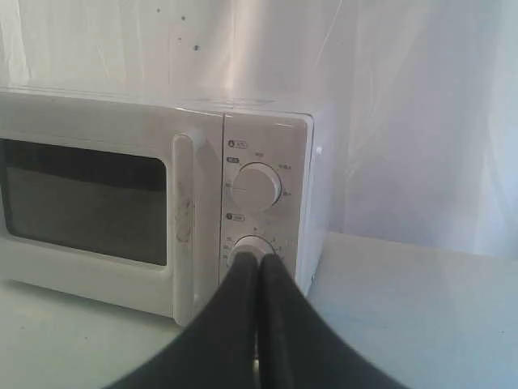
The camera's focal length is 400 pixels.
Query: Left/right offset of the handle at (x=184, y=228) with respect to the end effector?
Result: Approximately 6.6 centimetres to the left.
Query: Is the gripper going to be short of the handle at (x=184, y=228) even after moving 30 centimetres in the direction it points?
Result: nope
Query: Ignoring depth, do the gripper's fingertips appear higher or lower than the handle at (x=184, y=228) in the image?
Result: The gripper's fingertips are lower in the image.
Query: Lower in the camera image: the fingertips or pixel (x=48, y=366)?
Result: Pixel (x=48, y=366) is lower in the camera image.
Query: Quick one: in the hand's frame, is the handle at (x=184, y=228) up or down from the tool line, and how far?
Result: It's 10.6 centimetres down in the gripper's frame.
